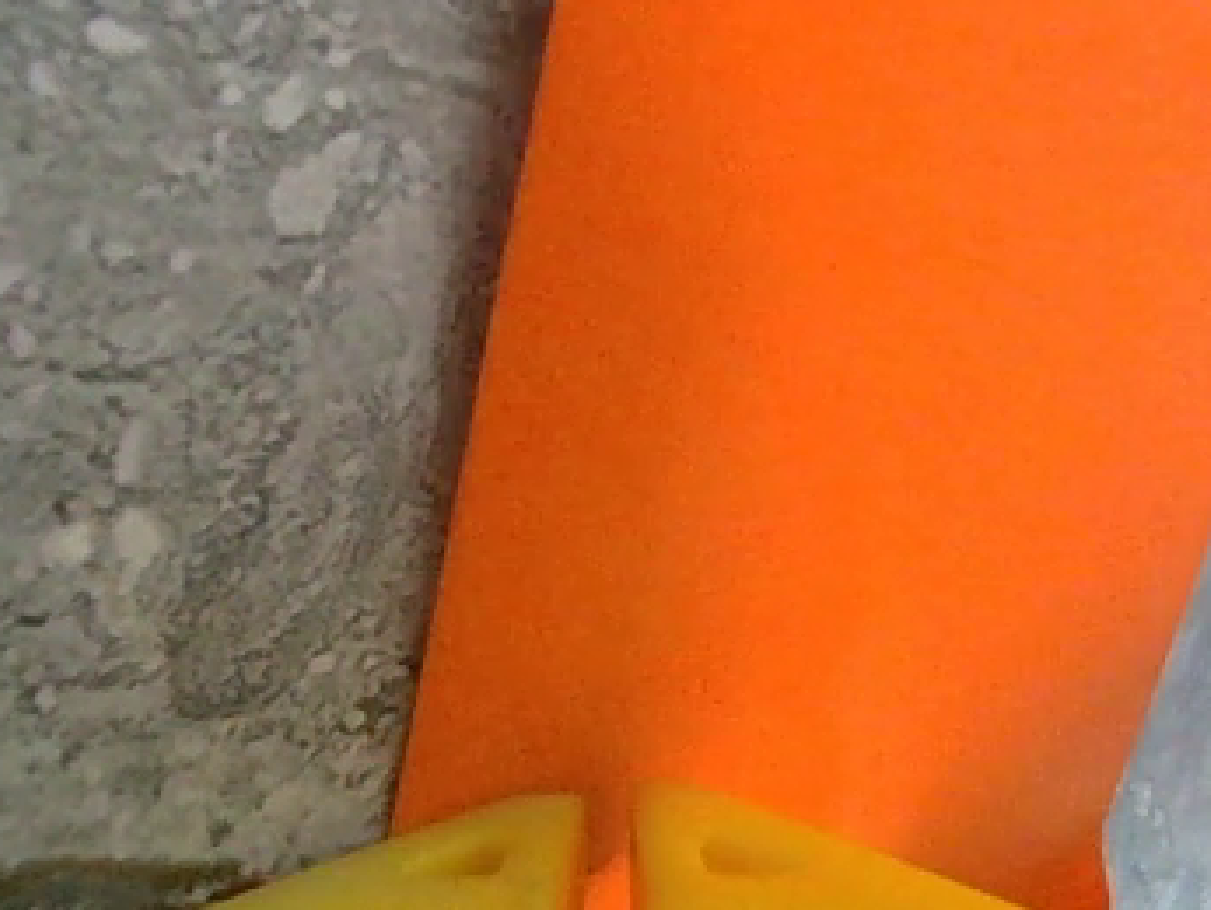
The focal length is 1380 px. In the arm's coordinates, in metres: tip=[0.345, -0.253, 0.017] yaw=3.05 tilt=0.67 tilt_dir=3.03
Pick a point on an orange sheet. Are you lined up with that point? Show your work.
Orange sheet: pixel (911, 379)
Spot straight below the gripper: (579, 848)
Error right in the picture ≈ 0.029 m
Error up in the picture ≈ 0.027 m
Picture right, in the arm's axes = (cos(yaw), sin(yaw)) = (cos(3.05), sin(3.05)) = (-0.996, 0.091)
Picture up, in the arm's axes = (-sin(yaw), cos(yaw)) = (-0.091, -0.996)
Move = error right × picture right + error up × picture up = 0.029 × (-0.996, 0.091) + 0.027 × (-0.091, -0.996) = (-0.031, -0.024) m
Goal = tip + move = (0.345, -0.253) + (-0.031, -0.024) = (0.314, -0.277) m
Length of the move = √((-0.031)² + (-0.024)²) = 0.039 m
Lined up (within 0.02 m)? 0.039 ≥ 0.02, so no
